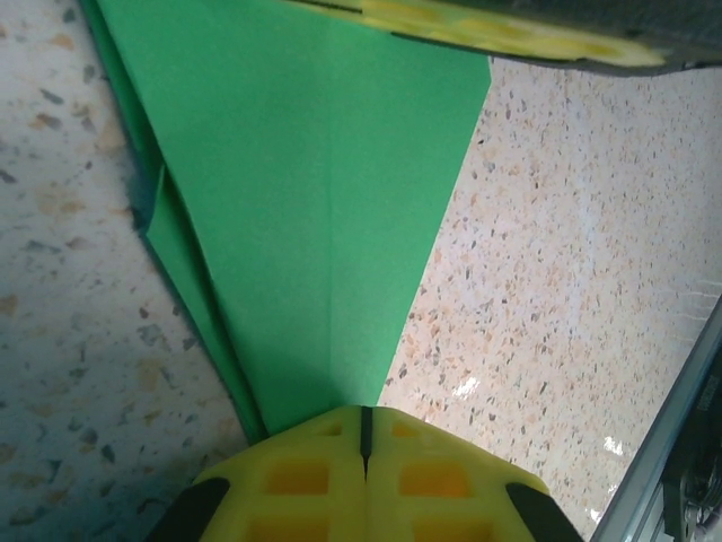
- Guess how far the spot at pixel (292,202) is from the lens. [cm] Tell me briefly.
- In this image, the depth of the spot at pixel (292,202) is roughly 8.1 centimetres.
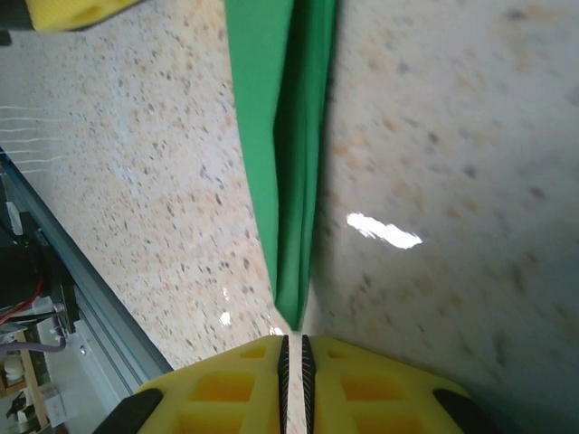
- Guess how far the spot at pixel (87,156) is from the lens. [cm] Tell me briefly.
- In this image, the depth of the spot at pixel (87,156) is roughly 21.3 centimetres.
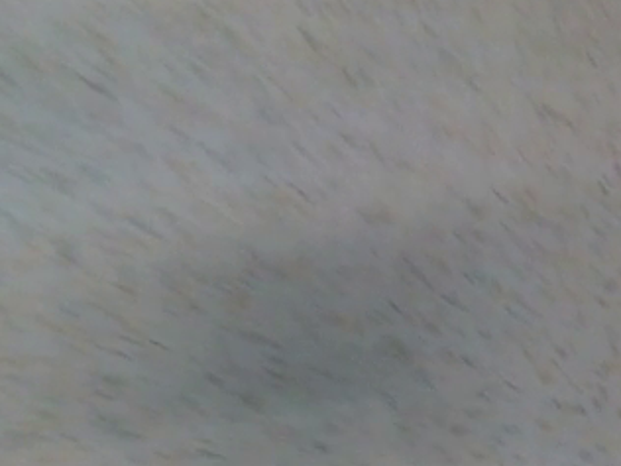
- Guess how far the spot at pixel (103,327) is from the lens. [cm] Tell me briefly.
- In this image, the depth of the spot at pixel (103,327) is roughly 25.5 centimetres.
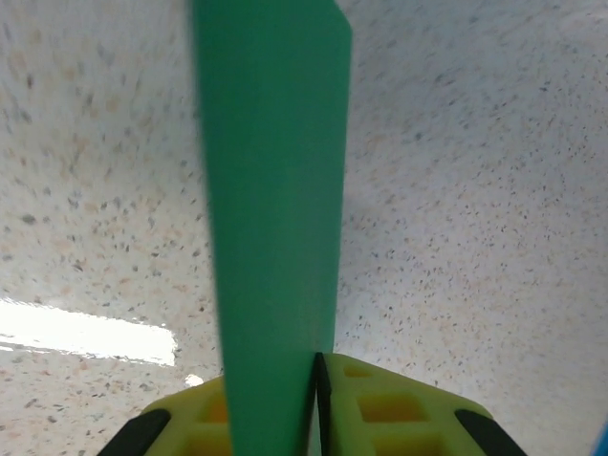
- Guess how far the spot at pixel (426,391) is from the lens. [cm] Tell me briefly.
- In this image, the depth of the spot at pixel (426,391) is roughly 6.8 centimetres.
